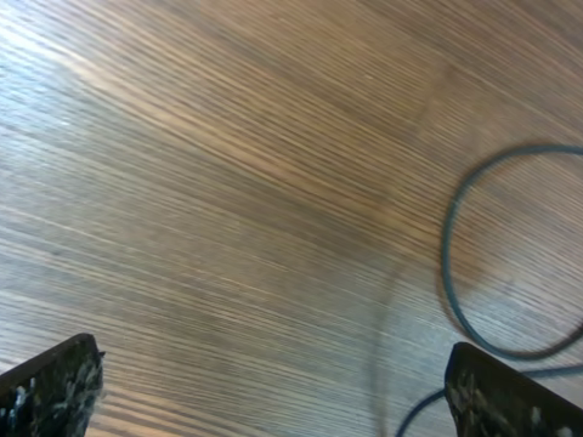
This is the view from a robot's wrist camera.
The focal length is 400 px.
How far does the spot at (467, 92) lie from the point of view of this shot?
~21.9 centimetres
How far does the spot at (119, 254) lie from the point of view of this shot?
~17.7 centimetres
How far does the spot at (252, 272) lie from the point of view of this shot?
~19.6 centimetres
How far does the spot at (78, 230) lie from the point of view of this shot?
~17.1 centimetres
